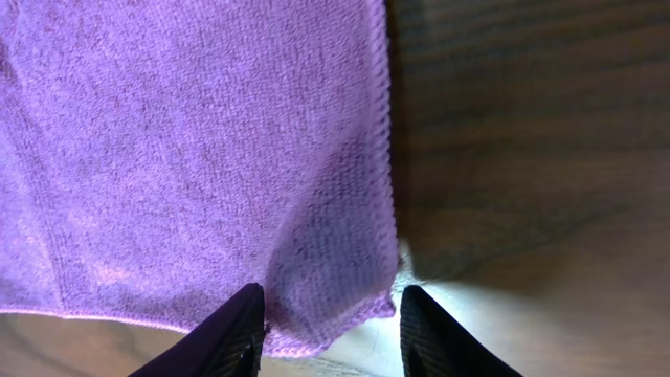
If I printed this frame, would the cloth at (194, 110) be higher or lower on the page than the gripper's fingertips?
Higher
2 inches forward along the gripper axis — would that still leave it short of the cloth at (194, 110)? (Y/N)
N
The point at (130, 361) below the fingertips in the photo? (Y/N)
Y
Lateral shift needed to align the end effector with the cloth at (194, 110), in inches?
Left 1.8 inches
